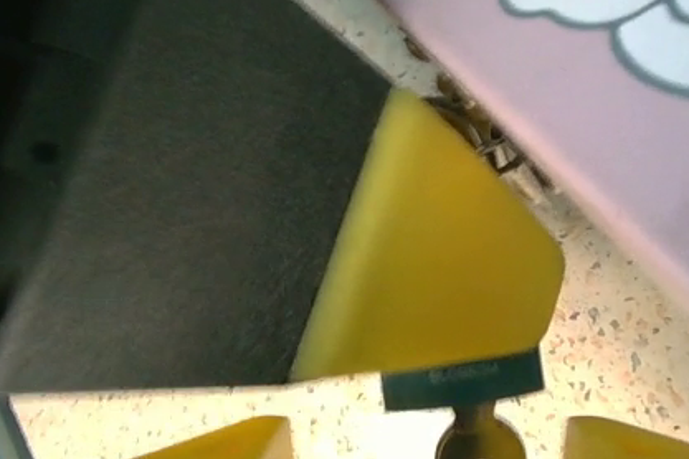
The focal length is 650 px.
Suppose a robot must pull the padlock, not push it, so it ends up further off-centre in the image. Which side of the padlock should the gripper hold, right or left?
right
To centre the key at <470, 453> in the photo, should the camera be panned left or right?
right
